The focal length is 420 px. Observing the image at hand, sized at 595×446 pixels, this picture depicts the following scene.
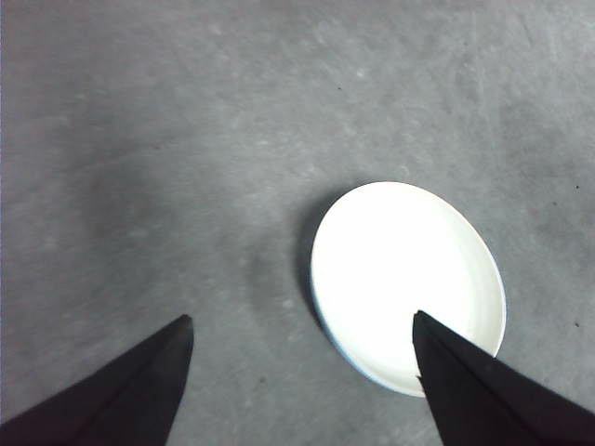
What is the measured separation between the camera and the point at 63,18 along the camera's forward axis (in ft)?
1.461

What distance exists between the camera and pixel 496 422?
78mm

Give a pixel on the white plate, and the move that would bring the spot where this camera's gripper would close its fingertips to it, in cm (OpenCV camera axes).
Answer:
(403, 280), offset (9.8, 2.7, 29.9)

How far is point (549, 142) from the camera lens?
56.5 cm

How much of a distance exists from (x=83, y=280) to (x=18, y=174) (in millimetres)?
115

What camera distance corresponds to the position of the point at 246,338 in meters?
0.365

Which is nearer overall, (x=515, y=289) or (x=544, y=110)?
(x=515, y=289)

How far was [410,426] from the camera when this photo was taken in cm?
37.3

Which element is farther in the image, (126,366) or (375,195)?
(375,195)

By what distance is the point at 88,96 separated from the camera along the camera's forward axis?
0.418 metres

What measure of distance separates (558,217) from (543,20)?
1.183 feet

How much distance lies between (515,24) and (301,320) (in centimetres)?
57.5

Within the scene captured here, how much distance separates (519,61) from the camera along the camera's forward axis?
0.615 metres

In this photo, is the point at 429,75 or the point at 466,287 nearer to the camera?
the point at 466,287

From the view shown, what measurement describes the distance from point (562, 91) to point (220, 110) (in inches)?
19.57

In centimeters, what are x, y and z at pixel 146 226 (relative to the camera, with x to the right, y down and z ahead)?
(-14.2, 0.2, 38.1)

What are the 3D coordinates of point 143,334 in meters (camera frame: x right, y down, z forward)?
(-0.131, 0.090, 0.346)

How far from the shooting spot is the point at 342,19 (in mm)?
553
